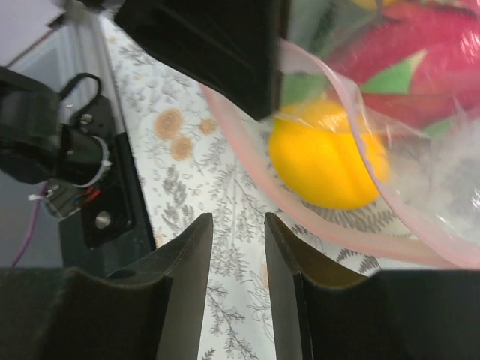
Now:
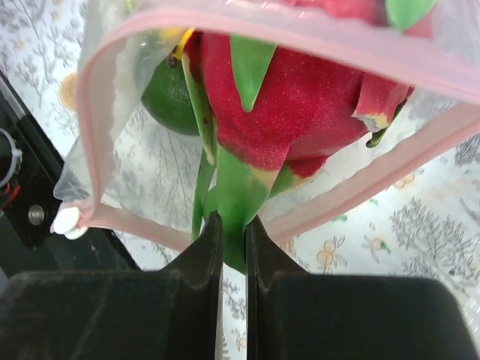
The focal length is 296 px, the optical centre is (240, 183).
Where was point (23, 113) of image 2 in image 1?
[122, 131]
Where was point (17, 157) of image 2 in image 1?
[106, 167]
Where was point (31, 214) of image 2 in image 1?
[98, 218]
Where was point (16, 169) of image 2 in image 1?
[101, 176]
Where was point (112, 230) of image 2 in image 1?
hidden
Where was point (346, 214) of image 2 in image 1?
hidden
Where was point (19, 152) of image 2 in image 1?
[109, 163]
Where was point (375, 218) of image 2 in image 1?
hidden
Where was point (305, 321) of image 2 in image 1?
on the gripper
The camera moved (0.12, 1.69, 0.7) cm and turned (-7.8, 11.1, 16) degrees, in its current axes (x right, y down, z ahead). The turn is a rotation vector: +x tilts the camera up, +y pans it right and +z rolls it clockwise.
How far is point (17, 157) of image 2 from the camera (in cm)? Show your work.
Match in image 1: (106, 167)
Lens distortion: small
With the camera's turn undone = (106, 167) rotated by (7.8, -11.1, -16) degrees = (23, 174)
Parallax in y = 174 - 157 = 17 px
Pixels from centre = 174 - 183 = -9 px
Depth = (focal length * move down - pixels from centre * move ahead) / parallax = (296 * 1.69 - (-9) * 0.7) / 17 = (500.24 - (-6.3)) / 17 = 506.54 / 17 = 29.8 cm
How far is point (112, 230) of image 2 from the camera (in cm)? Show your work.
Match in image 1: hidden, so can't triangulate
Depth by eye ~ 28.8 cm
